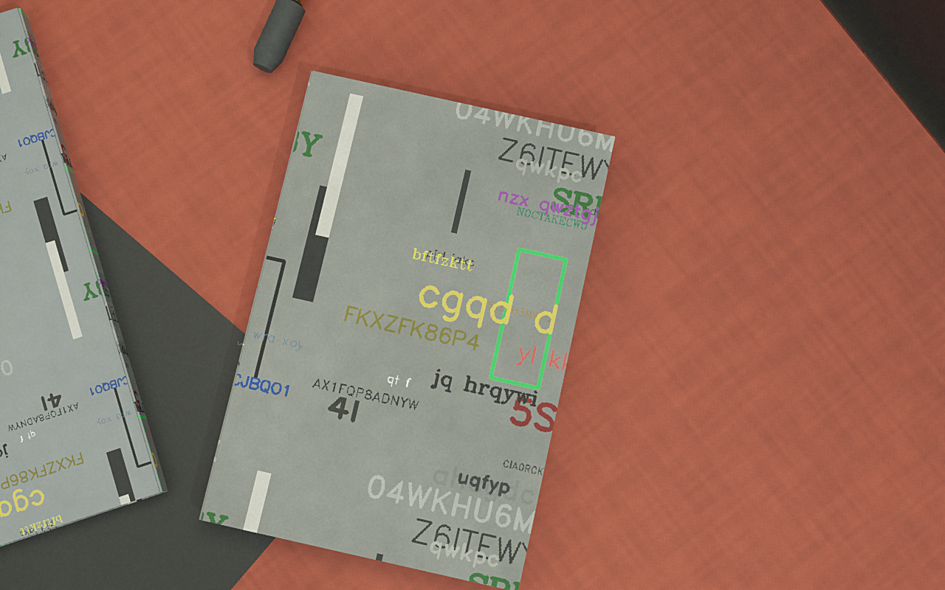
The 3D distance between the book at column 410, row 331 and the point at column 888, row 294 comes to 23 cm.
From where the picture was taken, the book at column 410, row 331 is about 57 cm away.
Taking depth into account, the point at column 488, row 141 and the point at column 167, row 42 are 17 cm apart.
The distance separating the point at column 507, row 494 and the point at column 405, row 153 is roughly 16 cm.
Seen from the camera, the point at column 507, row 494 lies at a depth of 56 cm.
